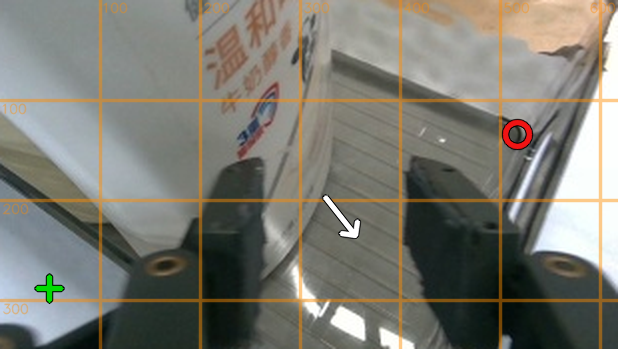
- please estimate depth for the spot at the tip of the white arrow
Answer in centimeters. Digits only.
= 18.4
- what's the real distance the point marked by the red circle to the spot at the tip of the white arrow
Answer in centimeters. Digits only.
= 9.1
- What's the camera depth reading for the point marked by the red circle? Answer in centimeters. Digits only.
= 20.3
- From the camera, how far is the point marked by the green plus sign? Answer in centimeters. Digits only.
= 18.0
